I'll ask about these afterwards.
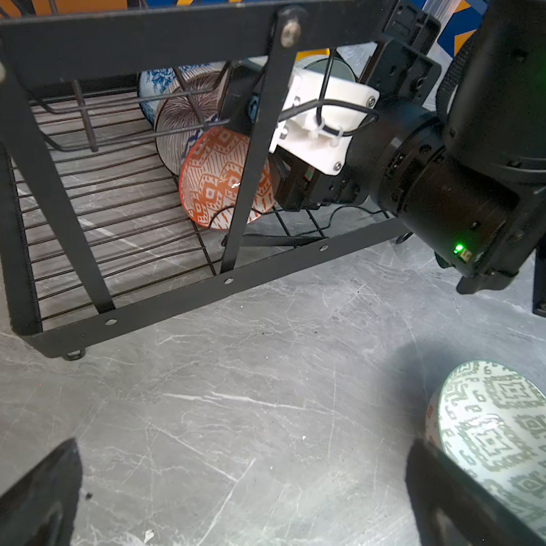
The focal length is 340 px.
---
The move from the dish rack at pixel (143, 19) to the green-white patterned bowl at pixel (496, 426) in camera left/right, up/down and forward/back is 0.26 m right, 0.21 m down and 0.20 m forward.
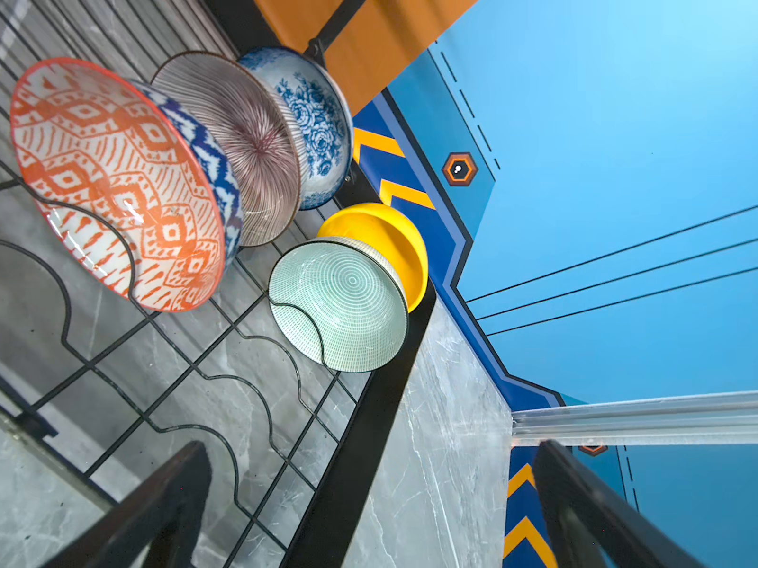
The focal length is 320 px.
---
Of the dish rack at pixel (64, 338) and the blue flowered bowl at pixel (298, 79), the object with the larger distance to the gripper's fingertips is the blue flowered bowl.
